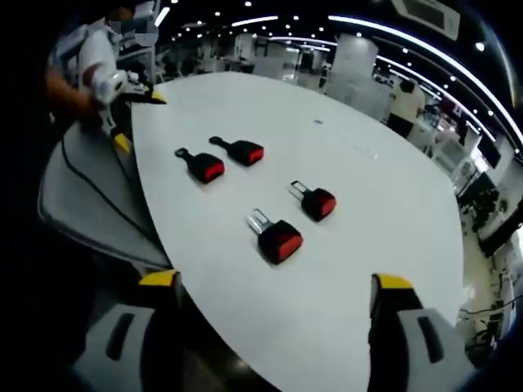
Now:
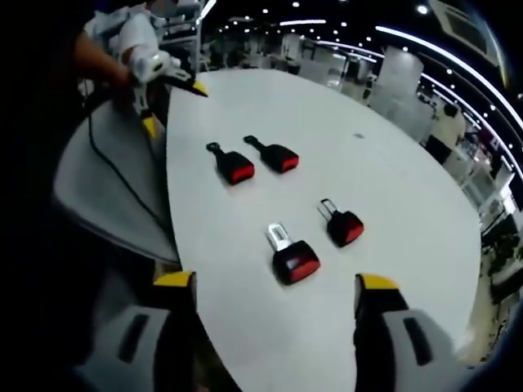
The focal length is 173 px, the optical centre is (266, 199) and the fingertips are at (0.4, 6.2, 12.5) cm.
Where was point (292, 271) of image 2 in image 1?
[278, 249]
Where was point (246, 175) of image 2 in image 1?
[217, 173]
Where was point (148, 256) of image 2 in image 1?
[134, 260]
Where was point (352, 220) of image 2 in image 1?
[323, 196]
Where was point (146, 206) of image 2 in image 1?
[125, 215]
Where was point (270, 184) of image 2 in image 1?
[241, 177]
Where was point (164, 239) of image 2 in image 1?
[148, 243]
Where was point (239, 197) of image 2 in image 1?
[213, 193]
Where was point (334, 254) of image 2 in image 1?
[313, 227]
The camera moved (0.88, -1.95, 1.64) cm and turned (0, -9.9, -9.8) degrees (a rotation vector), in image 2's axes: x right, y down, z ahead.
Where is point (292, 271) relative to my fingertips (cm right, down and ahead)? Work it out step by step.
In image 1: (278, 249)
Lens distortion: too large to triangulate
Estimated depth ≈ 19.6 cm
Right of the camera ≈ 3.1 cm
Down from the camera ≈ 8.7 cm
From the fingertips = (right, down, depth) - fingertips = (3.1, 8.7, 19.6) - (0.4, 6.2, 12.5) = (2.7, 2.5, 7.1) cm
Between the fingers? no
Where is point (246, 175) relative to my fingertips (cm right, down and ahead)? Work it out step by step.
In image 1: (217, 173)
Lens distortion: small
Without the rotation = (217, 173) rotated by (0, 9.9, 9.8) degrees = (253, 169)
Shift in x = 253 - 246 = 7 px, too small to triangulate
Estimated depth ≈ 30.9 cm
Right of the camera = (x - centre x) × depth / focal length = (246 - 266) × 30.9 / 173 = -3.6 cm
Down from the camera = (y - centre y) × depth / focal length = (175 - 199) × 30.9 / 173 = -4.3 cm
From the fingertips = (right, down, depth) - fingertips = (-3.6, -4.3, 30.9) - (0.4, 6.2, 12.5) = (-4.0, -10.5, 18.4) cm
Between the fingers? no
